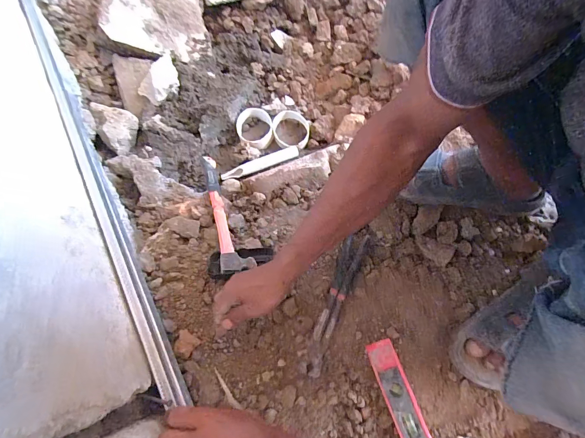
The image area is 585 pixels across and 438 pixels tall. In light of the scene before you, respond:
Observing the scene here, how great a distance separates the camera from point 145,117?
0.809 meters

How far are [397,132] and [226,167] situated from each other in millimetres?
497

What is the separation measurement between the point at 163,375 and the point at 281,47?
79.3 cm

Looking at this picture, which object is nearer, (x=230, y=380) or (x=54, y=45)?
(x=230, y=380)

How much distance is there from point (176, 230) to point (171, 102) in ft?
1.242

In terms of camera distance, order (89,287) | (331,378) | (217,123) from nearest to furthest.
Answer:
(89,287), (331,378), (217,123)

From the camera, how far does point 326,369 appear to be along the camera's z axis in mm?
490

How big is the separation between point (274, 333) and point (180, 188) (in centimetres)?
36.7

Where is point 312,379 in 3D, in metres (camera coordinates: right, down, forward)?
(0.029, 0.234, 0.483)

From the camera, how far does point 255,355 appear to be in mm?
523

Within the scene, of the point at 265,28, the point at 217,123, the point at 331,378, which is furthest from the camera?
the point at 265,28

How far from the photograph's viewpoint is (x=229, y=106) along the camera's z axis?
0.767m

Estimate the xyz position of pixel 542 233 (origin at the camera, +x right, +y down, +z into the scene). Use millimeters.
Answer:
(423, 24, 560)

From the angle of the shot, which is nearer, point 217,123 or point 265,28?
point 217,123

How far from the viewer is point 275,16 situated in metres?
0.861

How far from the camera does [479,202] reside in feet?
1.879

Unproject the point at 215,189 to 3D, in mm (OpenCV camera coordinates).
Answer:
(-145, -55, 626)

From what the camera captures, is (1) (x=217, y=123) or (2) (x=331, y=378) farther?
(1) (x=217, y=123)

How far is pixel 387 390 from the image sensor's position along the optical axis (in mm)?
474

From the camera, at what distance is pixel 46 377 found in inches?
10.35

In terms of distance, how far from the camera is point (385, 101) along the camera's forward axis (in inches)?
29.86

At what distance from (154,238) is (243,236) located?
16.7 centimetres

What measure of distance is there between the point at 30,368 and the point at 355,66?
32.02 inches
